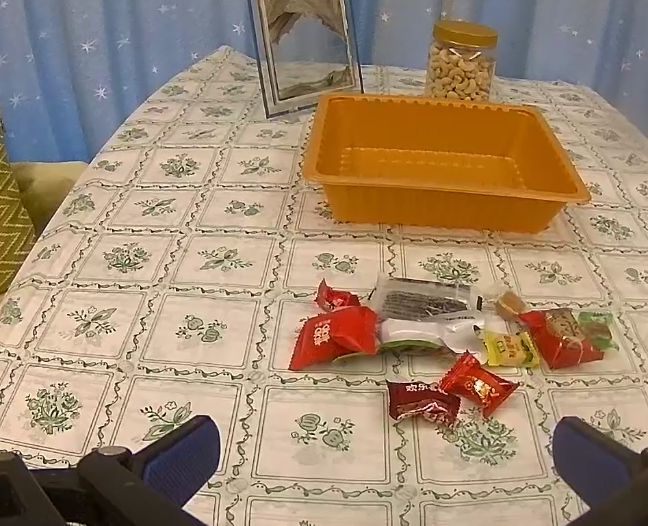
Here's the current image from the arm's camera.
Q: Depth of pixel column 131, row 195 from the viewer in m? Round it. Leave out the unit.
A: 0.55
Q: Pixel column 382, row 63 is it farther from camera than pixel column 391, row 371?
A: Yep
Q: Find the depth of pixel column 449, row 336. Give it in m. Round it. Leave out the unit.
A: 0.35
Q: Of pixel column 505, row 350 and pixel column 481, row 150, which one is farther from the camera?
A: pixel column 481, row 150
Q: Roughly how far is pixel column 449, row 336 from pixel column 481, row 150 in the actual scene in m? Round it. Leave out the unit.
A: 0.34
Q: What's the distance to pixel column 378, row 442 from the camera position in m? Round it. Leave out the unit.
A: 0.31
